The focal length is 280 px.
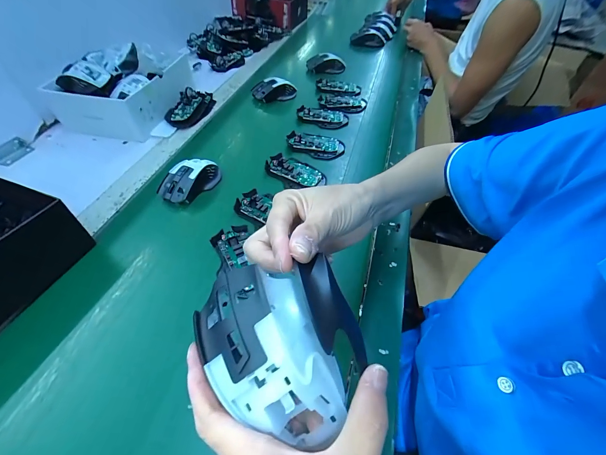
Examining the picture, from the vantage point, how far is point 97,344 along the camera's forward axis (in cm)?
32.8

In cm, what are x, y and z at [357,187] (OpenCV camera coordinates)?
(4.6, -3.3, 23.4)

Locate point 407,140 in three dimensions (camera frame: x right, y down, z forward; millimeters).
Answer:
(230, -189, 613)

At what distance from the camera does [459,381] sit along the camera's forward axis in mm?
220

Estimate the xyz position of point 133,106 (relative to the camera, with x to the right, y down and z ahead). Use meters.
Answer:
(-0.325, -0.232, 0.540)

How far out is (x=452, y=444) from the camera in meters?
0.21

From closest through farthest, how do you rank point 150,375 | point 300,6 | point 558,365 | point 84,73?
point 558,365
point 150,375
point 84,73
point 300,6

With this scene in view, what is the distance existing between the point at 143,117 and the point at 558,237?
2.174 ft

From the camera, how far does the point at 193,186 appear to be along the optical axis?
1.514 feet

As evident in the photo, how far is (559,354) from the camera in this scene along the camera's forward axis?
0.586 feet

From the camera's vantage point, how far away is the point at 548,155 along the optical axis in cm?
24.3

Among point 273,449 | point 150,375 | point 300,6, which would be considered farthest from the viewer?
point 300,6

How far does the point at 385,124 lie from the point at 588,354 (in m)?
0.58

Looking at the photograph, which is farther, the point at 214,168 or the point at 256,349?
the point at 214,168

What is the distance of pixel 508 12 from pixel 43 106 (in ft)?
3.46

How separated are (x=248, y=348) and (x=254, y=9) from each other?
122.9 cm

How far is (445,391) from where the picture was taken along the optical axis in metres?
0.23

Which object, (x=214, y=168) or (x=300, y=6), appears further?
(x=300, y=6)

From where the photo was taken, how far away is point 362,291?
376 mm

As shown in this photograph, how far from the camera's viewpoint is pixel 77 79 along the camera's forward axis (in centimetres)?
52.8

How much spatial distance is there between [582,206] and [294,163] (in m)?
0.40

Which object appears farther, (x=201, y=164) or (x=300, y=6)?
(x=300, y=6)

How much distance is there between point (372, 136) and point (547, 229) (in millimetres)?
441
